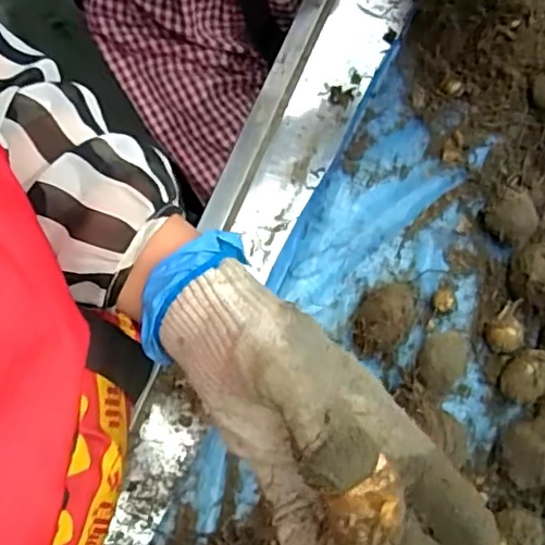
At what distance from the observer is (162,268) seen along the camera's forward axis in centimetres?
31.9

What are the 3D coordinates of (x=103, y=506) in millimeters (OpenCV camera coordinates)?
(-97, 133, 352)

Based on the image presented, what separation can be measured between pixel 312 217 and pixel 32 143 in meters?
0.26

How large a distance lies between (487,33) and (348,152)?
166 mm

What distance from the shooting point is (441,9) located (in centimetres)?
59.4

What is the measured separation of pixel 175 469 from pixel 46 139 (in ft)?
0.84

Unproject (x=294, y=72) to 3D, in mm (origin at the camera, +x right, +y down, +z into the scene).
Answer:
(17, -174, 566)

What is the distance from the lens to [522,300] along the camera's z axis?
19.86 inches

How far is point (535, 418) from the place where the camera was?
0.49 meters

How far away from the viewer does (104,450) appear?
0.34 m

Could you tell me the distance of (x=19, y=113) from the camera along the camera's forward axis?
320 mm

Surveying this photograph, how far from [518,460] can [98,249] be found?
0.33m

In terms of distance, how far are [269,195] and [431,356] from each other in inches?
7.21

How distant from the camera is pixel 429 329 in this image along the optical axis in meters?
0.52

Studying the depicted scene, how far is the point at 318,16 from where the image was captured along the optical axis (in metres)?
0.58

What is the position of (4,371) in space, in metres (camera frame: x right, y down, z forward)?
(-0.095, 0.035, 0.217)

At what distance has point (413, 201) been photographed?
0.54 m
